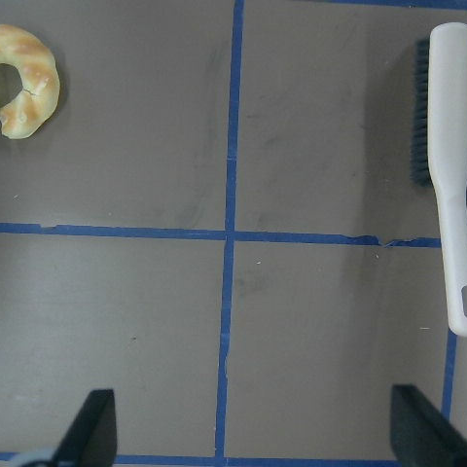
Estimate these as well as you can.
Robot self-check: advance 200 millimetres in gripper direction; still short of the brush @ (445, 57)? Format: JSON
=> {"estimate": true}
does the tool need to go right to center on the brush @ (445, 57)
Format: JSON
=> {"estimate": true}
